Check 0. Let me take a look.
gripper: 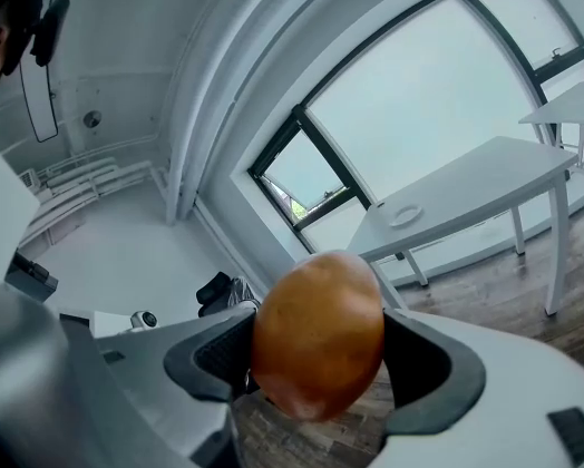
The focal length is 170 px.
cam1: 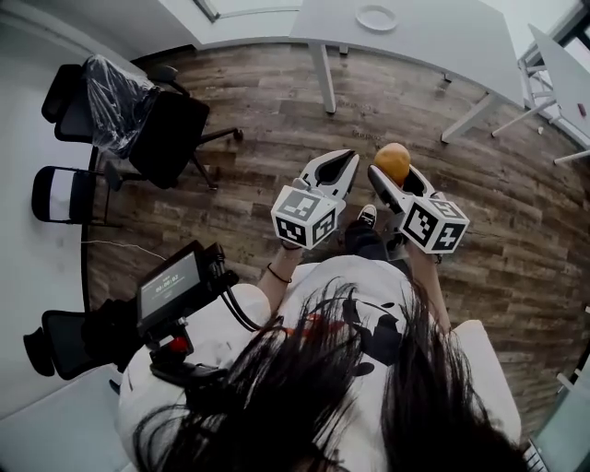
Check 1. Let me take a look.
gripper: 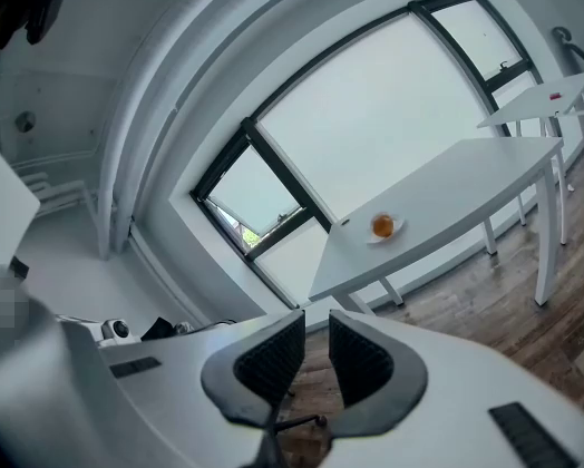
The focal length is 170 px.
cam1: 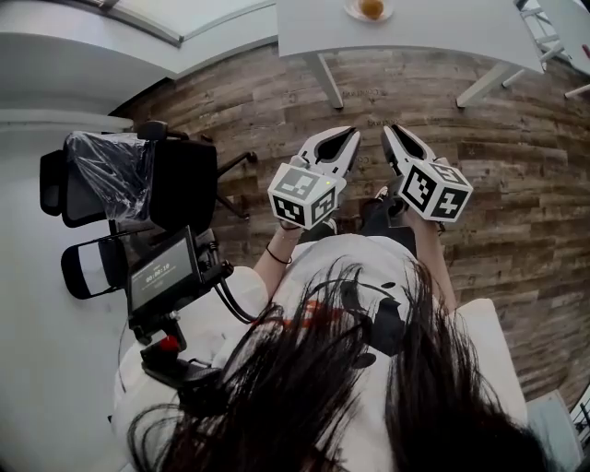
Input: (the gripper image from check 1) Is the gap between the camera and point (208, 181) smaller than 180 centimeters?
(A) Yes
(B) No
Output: A
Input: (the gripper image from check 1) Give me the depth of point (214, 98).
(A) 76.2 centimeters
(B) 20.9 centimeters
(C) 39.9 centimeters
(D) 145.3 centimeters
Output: A
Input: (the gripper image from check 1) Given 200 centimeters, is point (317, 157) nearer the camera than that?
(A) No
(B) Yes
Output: B
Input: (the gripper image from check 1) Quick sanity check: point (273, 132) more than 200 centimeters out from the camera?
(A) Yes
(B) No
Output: B
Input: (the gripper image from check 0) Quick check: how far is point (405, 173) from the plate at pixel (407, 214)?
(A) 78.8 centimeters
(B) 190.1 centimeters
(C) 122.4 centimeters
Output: A
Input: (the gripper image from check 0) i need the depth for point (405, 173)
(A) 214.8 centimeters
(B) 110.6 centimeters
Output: B
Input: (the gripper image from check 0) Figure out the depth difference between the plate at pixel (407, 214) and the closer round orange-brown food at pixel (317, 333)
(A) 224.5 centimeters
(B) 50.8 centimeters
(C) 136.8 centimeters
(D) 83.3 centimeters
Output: B
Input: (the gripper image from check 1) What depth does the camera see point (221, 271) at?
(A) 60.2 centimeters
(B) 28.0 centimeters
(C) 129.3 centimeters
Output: C
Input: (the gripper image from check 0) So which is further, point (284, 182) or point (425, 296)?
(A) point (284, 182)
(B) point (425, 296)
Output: A
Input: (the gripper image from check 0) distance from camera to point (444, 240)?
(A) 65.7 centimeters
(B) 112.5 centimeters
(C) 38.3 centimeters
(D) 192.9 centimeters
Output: B
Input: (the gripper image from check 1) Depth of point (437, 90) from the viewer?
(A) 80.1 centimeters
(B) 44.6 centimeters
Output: B
